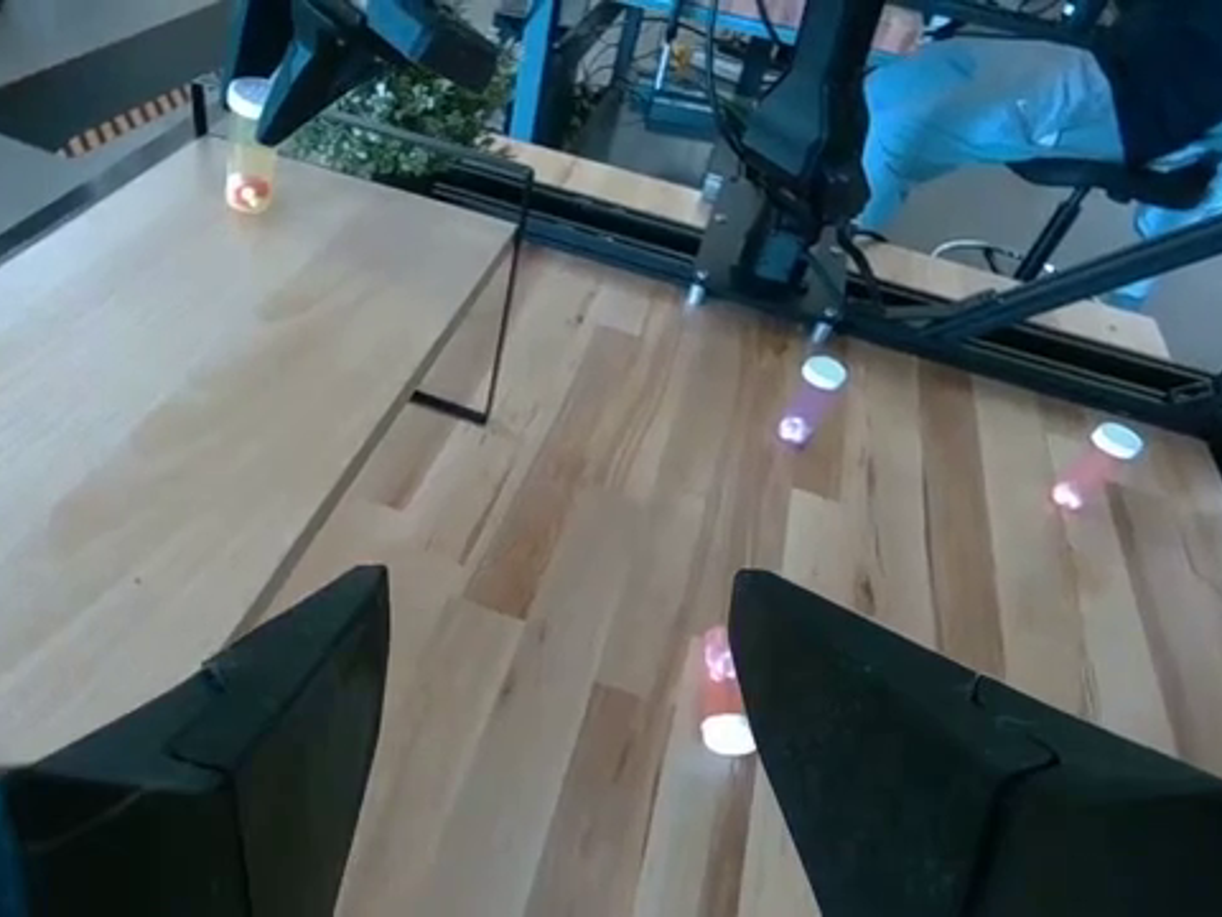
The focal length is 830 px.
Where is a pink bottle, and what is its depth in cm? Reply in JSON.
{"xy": [1116, 441], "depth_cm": 52.6}
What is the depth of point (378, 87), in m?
0.54
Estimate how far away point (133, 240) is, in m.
0.40
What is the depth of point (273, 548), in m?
0.28
